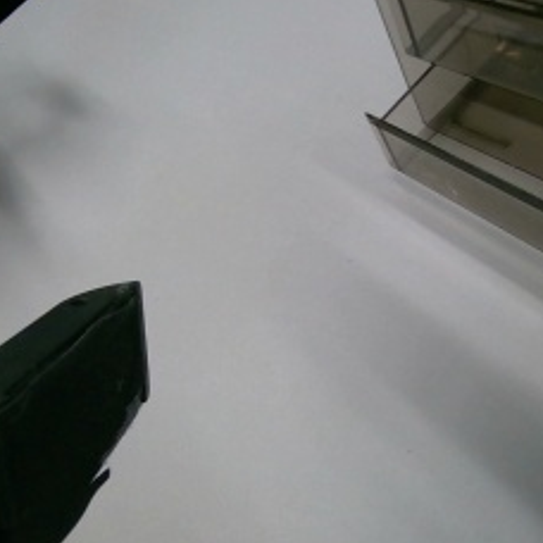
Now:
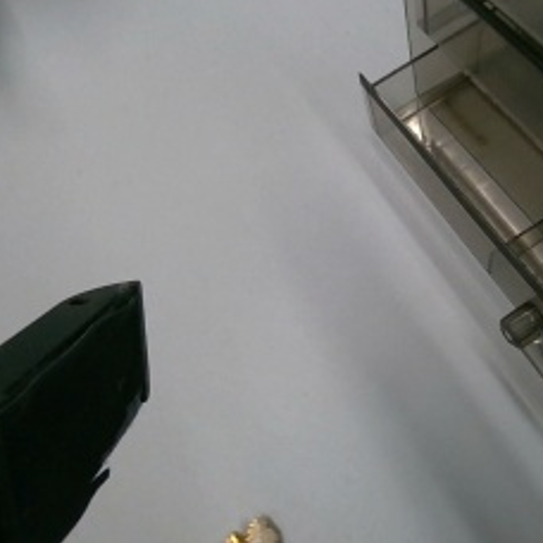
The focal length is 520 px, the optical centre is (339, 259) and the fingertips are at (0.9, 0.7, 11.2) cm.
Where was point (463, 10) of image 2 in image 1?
[455, 17]
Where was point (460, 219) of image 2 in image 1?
[514, 214]
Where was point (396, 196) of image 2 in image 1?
[438, 220]
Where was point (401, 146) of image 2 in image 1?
[430, 166]
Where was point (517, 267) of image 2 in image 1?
out of view
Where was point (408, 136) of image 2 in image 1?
[432, 157]
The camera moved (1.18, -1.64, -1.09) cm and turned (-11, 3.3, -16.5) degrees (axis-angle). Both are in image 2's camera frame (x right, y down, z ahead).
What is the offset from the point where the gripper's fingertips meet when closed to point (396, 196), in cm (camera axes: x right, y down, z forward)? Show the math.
Match in image 1: (438, 220)
Lens distortion: small
Corrected for the turn = (438, 220) rotated by (11, -3.3, 16.5) degrees = (431, 146)
Disparity in y = 146 - 196 = -50 px
Pixels from centre = 146 - 259 = -113 px
Depth = (focal length · move down - pixels from centre · move ahead) / disparity = (520 · (-1.64) - (-113) · (-1.09)) / (-50) = (-852.8 - 123.17) / (-50) = -975.97 / (-50) = 19.5 cm
Right of the camera = (x - centre x) · depth / focal length = (396 - 339) · 19.5 / 520 = 2.1 cm
Down from the camera = (y - centre y) · depth / focal length = (196 - 259) · 19.5 / 520 = -2.4 cm
Offset = (right, down, depth) - fingertips = (2.1, -2.4, 19.5) - (0.9, 0.7, 11.2) = (1.2, -3.1, 8.3) cm
Would the fingertips close on that exact spot? no
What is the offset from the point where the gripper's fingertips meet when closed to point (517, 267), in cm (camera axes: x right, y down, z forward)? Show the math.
Match in image 1: out of view, so can't triangulate
Depth ≈ 16.3 cm
Right of the camera = (x - centre x) · depth / focal length = (517 - 339) · 16.3 / 520 = 5.6 cm
Down from the camera = (y - centre y) · depth / focal length = (267 - 259) · 16.3 / 520 = 0.3 cm
Offset = (right, down, depth) - fingertips = (5.6, 0.3, 16.3) - (0.9, 0.7, 11.2) = (4.7, -0.4, 5.1) cm
Would the fingertips close on that exact spot? no
